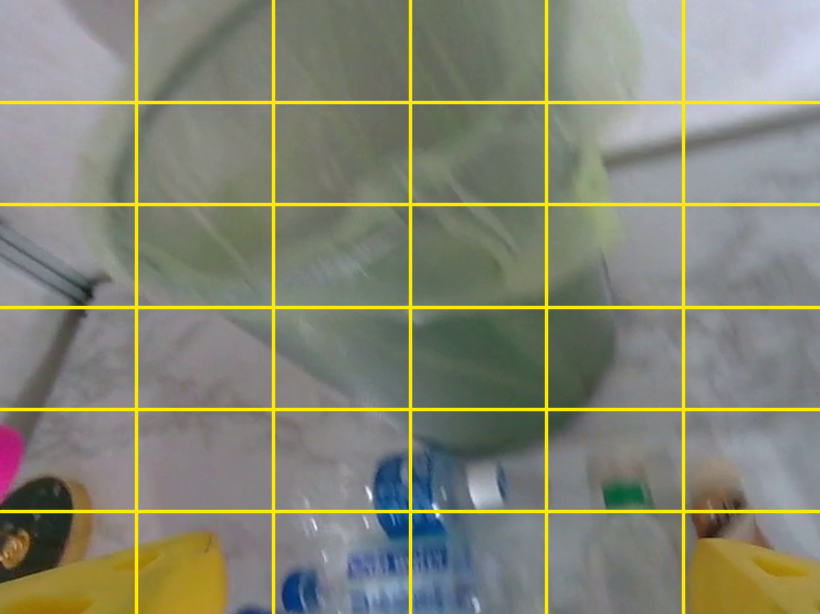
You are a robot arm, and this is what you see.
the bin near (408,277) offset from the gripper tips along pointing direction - 14.6 centimetres
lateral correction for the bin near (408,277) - left
